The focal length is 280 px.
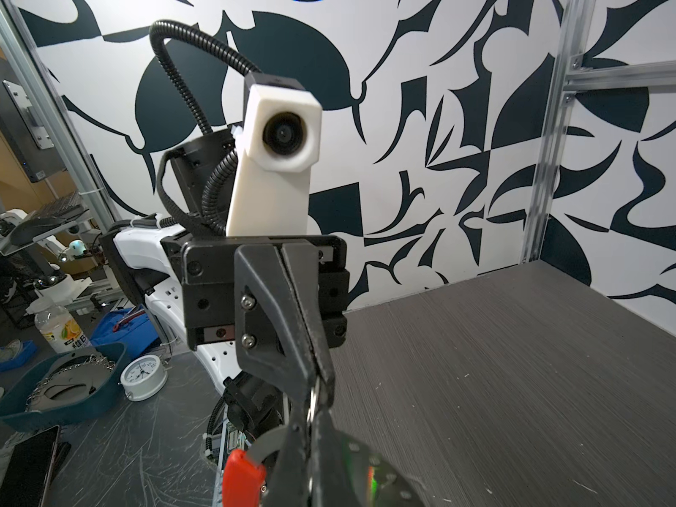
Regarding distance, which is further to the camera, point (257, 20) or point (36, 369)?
point (36, 369)

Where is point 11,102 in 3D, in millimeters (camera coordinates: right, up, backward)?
(-590, 258, -455)

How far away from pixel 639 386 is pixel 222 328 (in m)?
0.665

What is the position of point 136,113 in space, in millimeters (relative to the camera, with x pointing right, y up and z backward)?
(-389, 252, -511)

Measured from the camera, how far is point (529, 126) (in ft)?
2.387

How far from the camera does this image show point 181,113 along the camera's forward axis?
529 millimetres

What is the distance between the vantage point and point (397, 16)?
562 mm

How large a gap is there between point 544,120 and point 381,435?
0.753m

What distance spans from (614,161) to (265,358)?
81.3cm

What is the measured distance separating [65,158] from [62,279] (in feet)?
2.348

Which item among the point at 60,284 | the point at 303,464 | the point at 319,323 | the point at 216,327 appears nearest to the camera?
the point at 303,464

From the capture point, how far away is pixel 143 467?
456 millimetres

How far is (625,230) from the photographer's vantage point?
65.2 centimetres

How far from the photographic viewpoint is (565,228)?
77.2cm

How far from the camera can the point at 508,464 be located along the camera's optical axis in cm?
42.9

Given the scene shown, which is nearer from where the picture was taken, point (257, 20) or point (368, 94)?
point (257, 20)

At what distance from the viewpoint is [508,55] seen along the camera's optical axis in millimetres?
647
